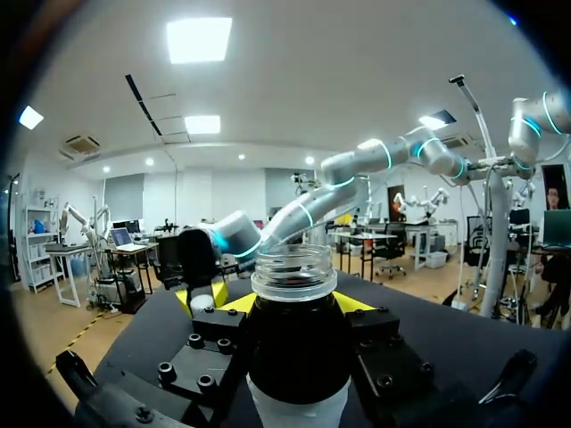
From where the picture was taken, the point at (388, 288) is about 0.48 m away.
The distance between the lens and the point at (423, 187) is 4.26 m.
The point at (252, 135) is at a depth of 2.58 m.
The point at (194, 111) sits 1.76 m from the camera.
